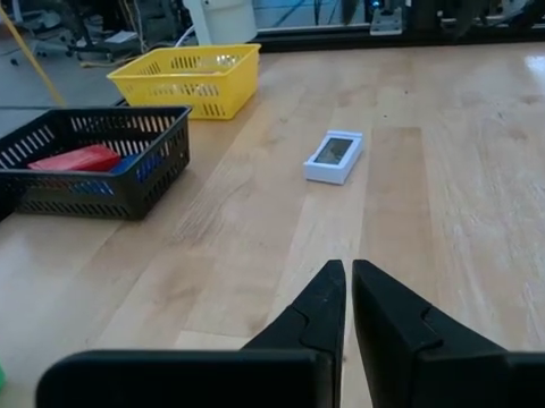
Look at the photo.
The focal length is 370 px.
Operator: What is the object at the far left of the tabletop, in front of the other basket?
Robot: It is a black plastic basket with slotted sides.
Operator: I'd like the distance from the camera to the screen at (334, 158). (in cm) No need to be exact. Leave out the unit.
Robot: 31
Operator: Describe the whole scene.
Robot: A light wooden tabletop holds a small white device with a grey display, with a black basket and a yellow basket off to the left. The black basket has red and blue items in it. Dark gripper fingers reach in from the bottom edge, and a cluttered room is visible in the background.
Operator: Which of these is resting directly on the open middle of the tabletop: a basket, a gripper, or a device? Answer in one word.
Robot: Device
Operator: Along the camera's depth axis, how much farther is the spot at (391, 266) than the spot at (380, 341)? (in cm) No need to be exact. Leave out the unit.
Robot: 15
